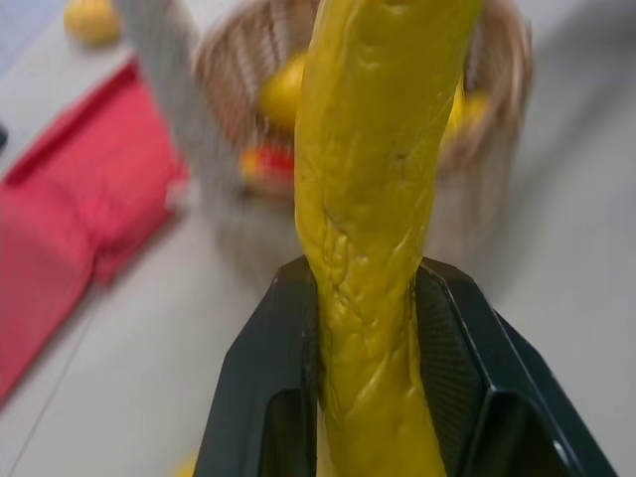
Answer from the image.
The point at (x=226, y=366) has a depth from the camera of 0.06 meters.
The point at (x=125, y=22) has a depth from the camera of 0.13 meters.
The point at (x=484, y=312) has a depth from the camera of 0.07 meters.
The long curved yellow banana seen at (x=373, y=228) has a depth from the camera of 0.07 meters.
The point at (x=386, y=330) has a depth from the camera of 0.08 meters.
The point at (x=65, y=325) has a depth from the camera of 0.31 meters.
